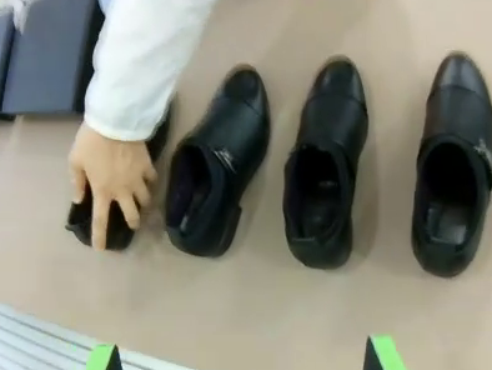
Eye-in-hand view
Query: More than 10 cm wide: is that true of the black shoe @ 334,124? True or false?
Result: false
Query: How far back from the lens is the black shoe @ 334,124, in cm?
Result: 49.3 cm
